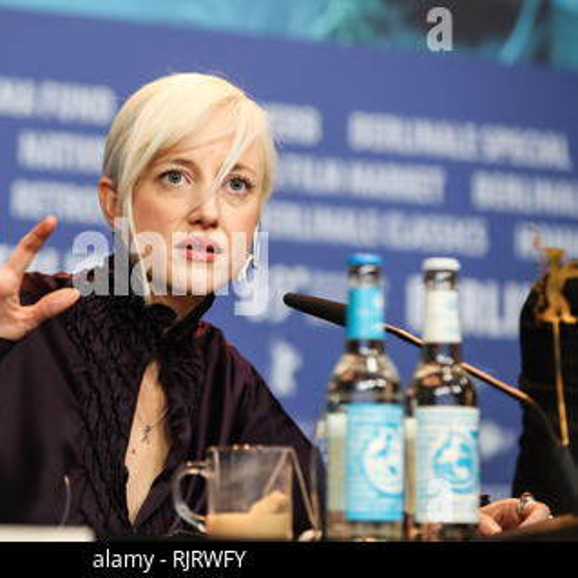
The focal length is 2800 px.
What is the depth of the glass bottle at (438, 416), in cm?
204.6
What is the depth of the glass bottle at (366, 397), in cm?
204.7
